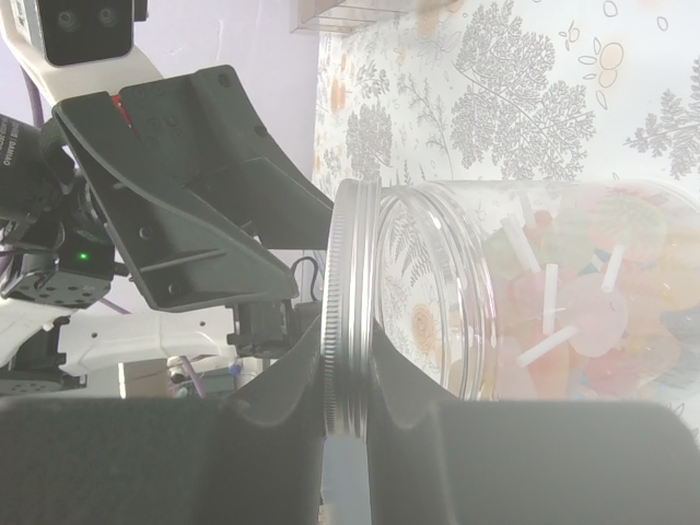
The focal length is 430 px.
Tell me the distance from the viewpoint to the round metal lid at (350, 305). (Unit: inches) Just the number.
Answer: 4.1
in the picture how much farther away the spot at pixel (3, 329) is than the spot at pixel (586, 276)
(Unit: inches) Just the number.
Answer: 9.4
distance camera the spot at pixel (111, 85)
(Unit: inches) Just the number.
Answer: 8.0
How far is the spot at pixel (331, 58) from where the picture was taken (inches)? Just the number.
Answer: 22.4
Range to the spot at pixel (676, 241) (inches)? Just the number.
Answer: 5.2
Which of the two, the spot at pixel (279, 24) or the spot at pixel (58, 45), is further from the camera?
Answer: spot at pixel (279, 24)
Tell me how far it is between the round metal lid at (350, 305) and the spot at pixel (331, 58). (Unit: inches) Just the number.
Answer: 21.6
